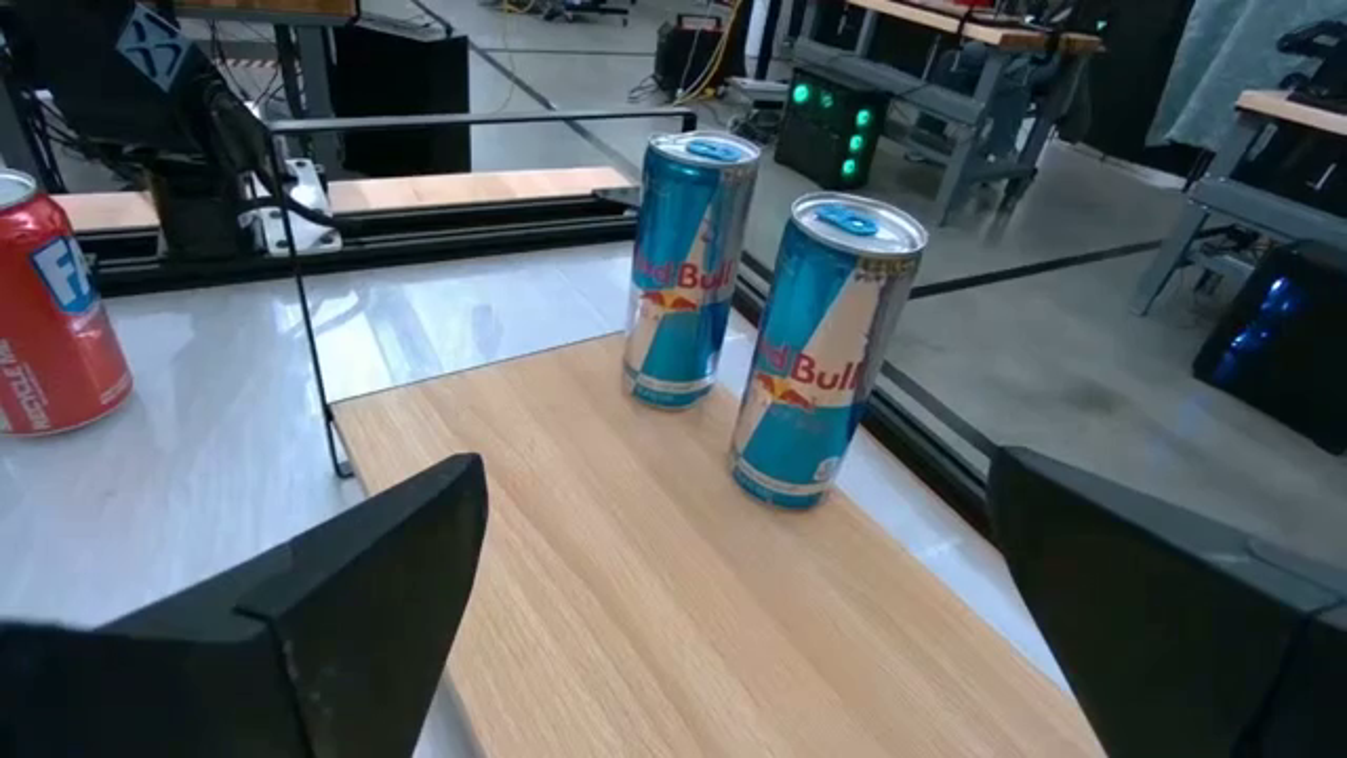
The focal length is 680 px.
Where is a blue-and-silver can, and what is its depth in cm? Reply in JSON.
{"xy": [853, 243], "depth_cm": 24.8}
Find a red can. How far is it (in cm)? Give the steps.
Position in the image: (64, 365)
Endpoints: (66, 215), (66, 428)
Span in pixels = 428 − 215 = 213 px
True span ≈ 10.9 cm
Depth = focal length × true span ÷ span in pixels = 680 × 10.9 ÷ 213 = 34.8 cm
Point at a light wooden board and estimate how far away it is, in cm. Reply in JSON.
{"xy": [106, 211], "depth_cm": 54.6}
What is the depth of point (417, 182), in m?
0.685
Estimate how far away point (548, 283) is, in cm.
56.2
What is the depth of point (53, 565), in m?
0.289
